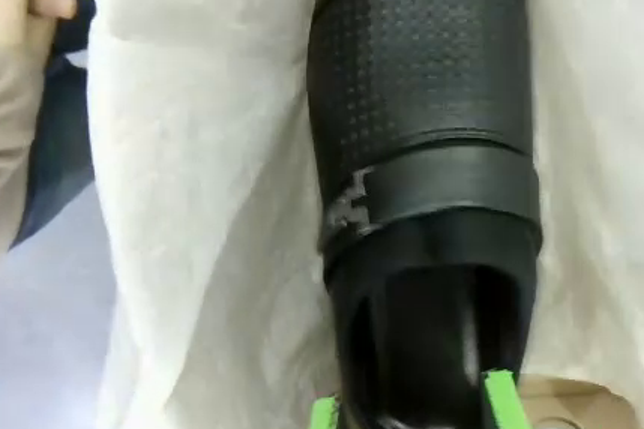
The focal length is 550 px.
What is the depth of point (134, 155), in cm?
14.5
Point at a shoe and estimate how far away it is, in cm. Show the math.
Pixel: (419, 54)
Opposite edges: (322, 192), (536, 179)
Size in the image = sqrt((536 - 322)^2 + (192 - 179)^2) = 214 px
Real size ≈ 7.5 cm
Distance from the camera = focal length * real size / size in the image = 550 * 7.5 / 214 = 19.3 cm
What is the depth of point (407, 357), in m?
0.191
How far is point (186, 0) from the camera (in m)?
0.151
